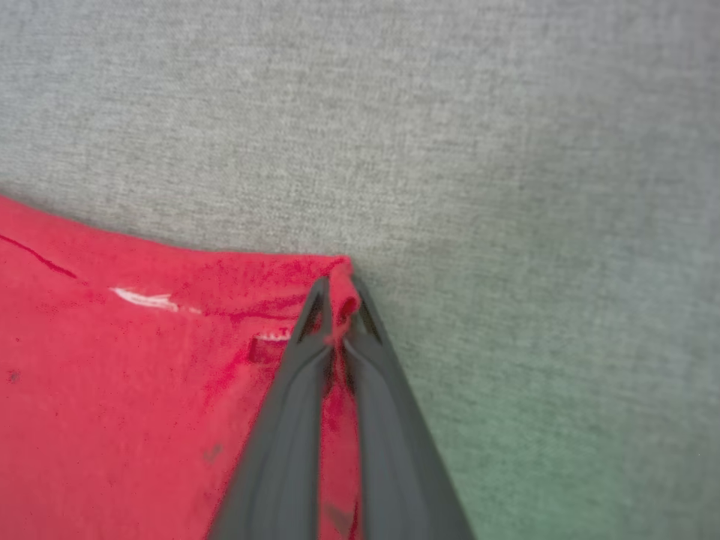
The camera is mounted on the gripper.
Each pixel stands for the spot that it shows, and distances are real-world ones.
range the point at (66,146) to the point at (547,243): 14.8 cm
depth margin the point at (66,146) over the point at (573,331): 2.0 cm
the point at (547,243) z distance from camera: 9.2 cm
the point at (432,195) distance from viewpoint: 9.6 cm
viewer distance to the point at (166,365): 10.1 cm
